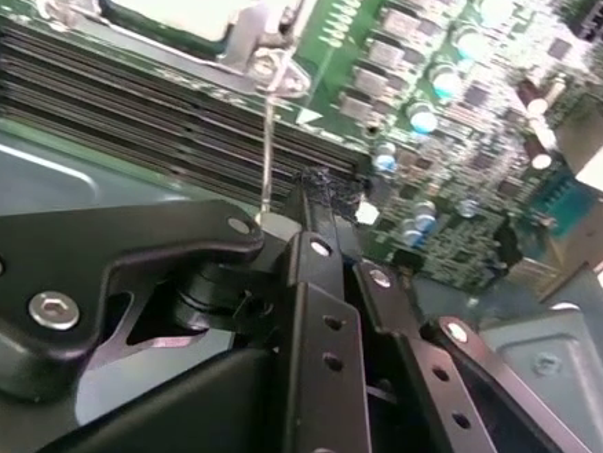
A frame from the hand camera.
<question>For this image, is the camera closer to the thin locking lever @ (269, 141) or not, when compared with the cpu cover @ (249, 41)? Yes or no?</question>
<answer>No</answer>
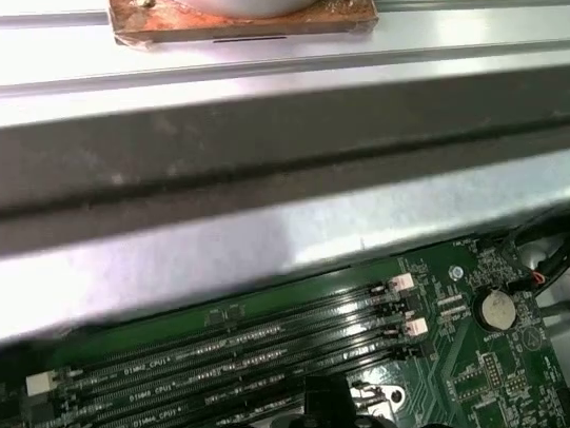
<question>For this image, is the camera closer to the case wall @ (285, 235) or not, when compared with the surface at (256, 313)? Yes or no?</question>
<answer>Yes</answer>
